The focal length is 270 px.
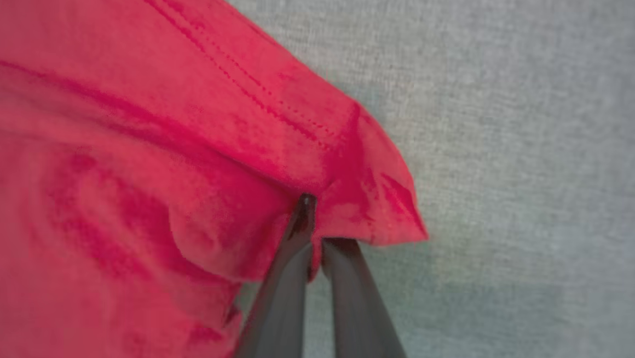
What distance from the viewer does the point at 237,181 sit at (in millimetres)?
96

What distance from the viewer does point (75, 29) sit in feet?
0.281

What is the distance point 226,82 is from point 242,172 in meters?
0.031

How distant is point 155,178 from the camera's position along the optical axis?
9.5cm

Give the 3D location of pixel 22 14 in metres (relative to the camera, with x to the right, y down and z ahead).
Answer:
(-0.106, -0.059, 0.085)

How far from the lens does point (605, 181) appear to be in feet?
0.304

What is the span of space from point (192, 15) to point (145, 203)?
0.069 metres

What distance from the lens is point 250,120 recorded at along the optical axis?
9.1 cm

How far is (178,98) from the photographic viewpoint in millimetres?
90

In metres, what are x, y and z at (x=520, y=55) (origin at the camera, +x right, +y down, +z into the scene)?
(0.066, -0.040, 0.086)

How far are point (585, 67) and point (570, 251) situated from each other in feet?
0.211

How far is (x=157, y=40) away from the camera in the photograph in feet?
0.283

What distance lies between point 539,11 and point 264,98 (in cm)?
9.4

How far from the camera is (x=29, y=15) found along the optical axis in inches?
3.34

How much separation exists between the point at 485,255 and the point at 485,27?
3.07 inches

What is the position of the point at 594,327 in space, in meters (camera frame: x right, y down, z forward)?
(0.109, 0.058, 0.104)

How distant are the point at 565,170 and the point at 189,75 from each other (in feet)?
0.435

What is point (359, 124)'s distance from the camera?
0.089 meters
